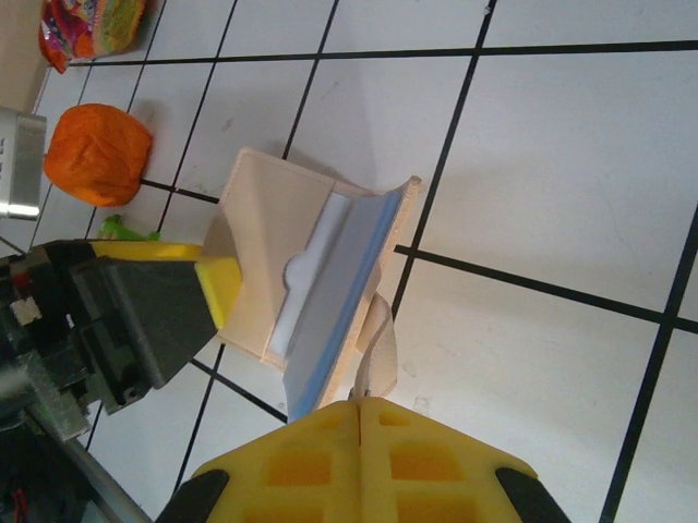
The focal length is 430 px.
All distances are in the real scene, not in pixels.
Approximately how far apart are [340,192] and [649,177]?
0.135 metres

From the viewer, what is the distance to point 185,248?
0.820 feet

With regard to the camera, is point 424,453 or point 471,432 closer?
point 424,453

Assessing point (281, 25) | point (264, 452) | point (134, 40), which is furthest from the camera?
point (134, 40)

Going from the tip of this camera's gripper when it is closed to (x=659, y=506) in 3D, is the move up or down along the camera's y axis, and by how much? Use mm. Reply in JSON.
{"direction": "down", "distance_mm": 43}

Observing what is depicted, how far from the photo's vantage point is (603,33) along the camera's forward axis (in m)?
0.173

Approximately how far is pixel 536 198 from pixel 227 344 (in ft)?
0.582

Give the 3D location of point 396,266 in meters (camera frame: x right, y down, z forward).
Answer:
(0.022, 0.000, 0.203)

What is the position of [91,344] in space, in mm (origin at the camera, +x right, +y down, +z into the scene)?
(-103, 31, 171)

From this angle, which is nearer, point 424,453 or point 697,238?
point 424,453

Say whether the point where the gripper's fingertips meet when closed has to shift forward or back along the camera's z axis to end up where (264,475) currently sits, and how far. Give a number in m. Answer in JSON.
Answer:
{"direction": "back", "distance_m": 0.028}

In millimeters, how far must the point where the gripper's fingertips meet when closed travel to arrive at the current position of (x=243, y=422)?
162

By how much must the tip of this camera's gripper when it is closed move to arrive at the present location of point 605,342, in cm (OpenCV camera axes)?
(9.0, -0.7, 6.0)

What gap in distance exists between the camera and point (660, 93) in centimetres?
15.8

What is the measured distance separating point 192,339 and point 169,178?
167 millimetres

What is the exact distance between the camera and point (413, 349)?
19.1 cm

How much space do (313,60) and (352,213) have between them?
0.109 m

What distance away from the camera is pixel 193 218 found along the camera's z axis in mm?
291

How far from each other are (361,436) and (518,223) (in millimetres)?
132

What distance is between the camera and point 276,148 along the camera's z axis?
261 mm

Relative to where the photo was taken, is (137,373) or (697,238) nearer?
(697,238)

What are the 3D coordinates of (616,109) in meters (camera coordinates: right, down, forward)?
(0.104, -0.061, 0.165)

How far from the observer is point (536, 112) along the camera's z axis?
0.182m

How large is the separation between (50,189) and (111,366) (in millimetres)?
332

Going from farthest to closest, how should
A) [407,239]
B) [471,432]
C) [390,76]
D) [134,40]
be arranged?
1. [134,40]
2. [390,76]
3. [407,239]
4. [471,432]

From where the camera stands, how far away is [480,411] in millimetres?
171

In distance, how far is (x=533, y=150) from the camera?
17.9cm
